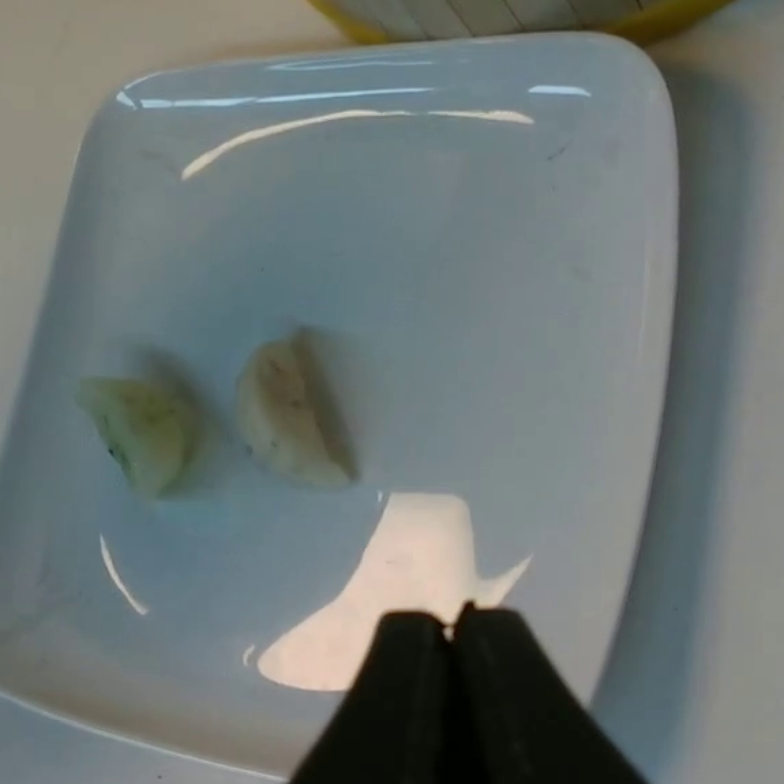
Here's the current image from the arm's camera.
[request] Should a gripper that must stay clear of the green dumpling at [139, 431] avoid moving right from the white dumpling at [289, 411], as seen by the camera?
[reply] no
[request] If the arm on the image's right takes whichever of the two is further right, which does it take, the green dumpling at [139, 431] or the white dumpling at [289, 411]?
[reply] the white dumpling
